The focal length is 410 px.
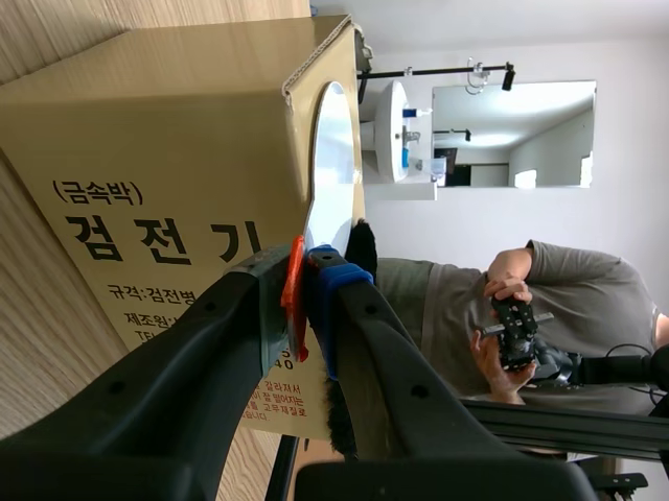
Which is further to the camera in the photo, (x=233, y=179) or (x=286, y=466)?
(x=286, y=466)

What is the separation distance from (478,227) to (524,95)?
2.562 feet

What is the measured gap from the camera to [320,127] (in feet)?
0.399

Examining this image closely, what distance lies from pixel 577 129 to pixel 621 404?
1903 mm

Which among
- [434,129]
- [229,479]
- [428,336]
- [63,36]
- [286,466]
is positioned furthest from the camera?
[434,129]

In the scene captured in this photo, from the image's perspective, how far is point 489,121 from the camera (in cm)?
240.1

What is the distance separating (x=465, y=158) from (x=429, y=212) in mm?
407

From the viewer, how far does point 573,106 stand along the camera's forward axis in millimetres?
2245

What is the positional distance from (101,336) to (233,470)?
0.190 metres

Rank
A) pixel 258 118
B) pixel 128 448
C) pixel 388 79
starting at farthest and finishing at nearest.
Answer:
1. pixel 388 79
2. pixel 258 118
3. pixel 128 448

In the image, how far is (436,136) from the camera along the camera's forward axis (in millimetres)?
2467

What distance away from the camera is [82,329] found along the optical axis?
16.7cm

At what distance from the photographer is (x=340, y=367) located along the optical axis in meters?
0.099

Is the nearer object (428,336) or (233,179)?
(233,179)

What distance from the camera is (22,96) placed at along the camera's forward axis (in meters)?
0.118

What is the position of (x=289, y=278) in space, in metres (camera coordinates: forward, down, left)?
(0.103, 0.008, 0.013)

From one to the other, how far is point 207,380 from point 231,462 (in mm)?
274

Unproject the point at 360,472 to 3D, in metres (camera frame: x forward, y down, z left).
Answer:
(0.043, 0.024, -0.002)

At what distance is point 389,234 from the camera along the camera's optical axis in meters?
2.485

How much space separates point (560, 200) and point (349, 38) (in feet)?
7.966

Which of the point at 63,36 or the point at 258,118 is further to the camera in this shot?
the point at 63,36

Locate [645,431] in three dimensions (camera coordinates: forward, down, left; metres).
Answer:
(0.718, 0.328, -0.543)

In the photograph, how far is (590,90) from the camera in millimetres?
2181
